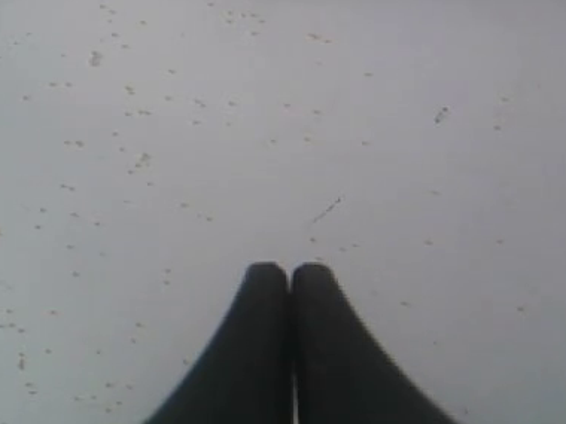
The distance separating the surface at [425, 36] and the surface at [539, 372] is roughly 5.5 in.
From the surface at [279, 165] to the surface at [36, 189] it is 4.1 in.
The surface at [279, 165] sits 11.9 in from the camera.
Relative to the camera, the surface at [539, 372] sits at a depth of 11.0 in.
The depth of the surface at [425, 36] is 12.0 in.
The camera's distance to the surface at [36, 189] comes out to 12.2 in.
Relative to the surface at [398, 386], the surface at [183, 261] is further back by 8.5 in.
